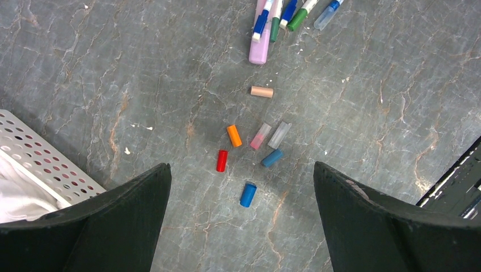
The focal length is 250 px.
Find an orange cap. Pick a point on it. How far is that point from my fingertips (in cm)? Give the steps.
Where the fingertips would meet: pixel (241, 167), depth ~ 14.9 cm
Orange cap: pixel (232, 132), depth ~ 34.4 cm
Forward = object depth - fingertip depth = 34.4 - 14.9 = 19.5 cm
Right of the fingertips ~ -1.4 cm
Down from the fingertips ~ -2.4 cm
Straight-line distance = sqrt(forward**2 + right**2 + down**2) = sqrt(19.5**2 + (-1.4)**2 + (-2.4)**2) = 19.7 cm
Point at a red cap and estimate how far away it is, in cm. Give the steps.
Pixel: (223, 152)
Edges: (220, 172), (223, 150)
Size in pixels = sqrt((223 - 220)**2 + (172 - 150)**2) = 22 px
Real size ~ 3.2 cm
Distance = focal length * real size / size in pixels = 250 * 3.2 / 22 = 36.4 cm
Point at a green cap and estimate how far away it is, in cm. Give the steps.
Pixel: (276, 21)
Edges: (273, 42), (276, 17)
Size in pixels = sqrt((276 - 273)**2 + (42 - 17)**2) = 25 px
Real size ~ 3.2 cm
Distance = focal length * real size / size in pixels = 250 * 3.2 / 25 = 32.0 cm
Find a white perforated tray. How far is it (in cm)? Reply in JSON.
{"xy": [27, 151], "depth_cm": 29.7}
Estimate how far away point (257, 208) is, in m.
0.365
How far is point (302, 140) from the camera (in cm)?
35.7
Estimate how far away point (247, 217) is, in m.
0.365
